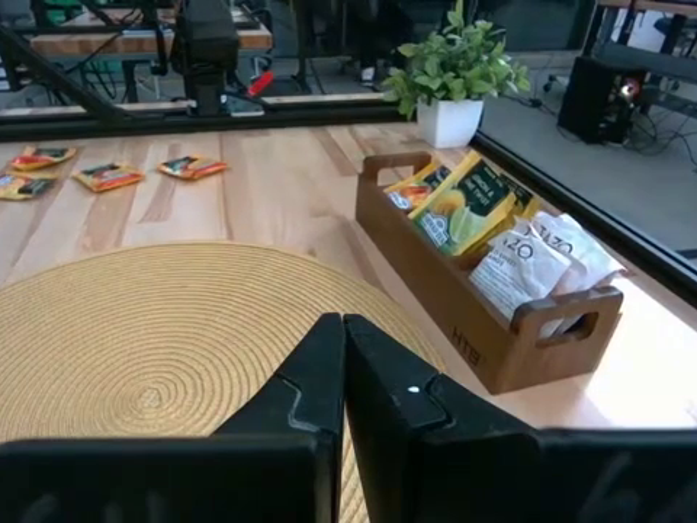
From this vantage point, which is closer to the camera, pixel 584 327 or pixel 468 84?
pixel 584 327

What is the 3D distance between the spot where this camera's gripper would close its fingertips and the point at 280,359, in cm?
20.9

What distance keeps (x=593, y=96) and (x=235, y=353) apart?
12.203ft

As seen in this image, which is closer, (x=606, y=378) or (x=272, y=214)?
(x=606, y=378)

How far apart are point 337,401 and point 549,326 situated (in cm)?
26.1

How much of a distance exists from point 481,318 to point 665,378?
0.427 ft

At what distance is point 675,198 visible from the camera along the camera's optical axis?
8.937 ft

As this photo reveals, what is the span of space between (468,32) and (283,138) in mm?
281

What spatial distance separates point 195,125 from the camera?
699mm

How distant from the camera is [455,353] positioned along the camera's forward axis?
1.073 feet

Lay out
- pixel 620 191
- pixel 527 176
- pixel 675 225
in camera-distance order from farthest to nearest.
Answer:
pixel 620 191, pixel 675 225, pixel 527 176

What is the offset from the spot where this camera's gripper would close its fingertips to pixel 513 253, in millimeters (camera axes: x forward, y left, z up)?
(198, -103, 23)

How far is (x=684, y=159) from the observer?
3250 millimetres

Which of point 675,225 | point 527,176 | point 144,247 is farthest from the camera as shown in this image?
point 675,225

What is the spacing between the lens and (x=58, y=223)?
0.446 m

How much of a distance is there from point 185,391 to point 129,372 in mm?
42

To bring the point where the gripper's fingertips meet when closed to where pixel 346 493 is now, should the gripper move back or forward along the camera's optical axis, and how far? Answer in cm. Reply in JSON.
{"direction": "forward", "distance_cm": 12.3}

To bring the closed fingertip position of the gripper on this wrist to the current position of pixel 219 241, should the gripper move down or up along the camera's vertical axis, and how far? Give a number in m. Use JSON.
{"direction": "up", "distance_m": 0.037}

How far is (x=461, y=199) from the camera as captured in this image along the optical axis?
1.173ft

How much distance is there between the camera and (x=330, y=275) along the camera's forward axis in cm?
39.6

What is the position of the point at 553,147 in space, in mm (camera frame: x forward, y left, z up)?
(3381, -1411, 790)

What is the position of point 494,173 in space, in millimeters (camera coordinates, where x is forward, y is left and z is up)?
(354, -105, 64)

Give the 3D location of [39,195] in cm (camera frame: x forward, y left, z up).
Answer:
(49.7, 34.7, 7.5)

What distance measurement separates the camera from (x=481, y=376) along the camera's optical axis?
31.0 cm

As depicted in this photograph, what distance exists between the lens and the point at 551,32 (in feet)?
14.832

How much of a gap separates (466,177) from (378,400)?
1.029 ft

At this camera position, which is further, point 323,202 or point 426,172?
point 323,202
